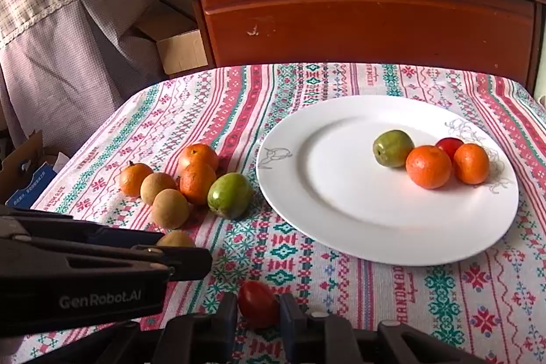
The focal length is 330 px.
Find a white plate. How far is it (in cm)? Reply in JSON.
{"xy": [319, 171], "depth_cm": 24.2}
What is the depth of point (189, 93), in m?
0.39
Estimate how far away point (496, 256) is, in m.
0.16
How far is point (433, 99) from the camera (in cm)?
30.4
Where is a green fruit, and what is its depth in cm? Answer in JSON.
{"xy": [231, 193], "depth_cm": 21.7}
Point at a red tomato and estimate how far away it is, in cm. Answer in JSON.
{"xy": [258, 304], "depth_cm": 14.6}
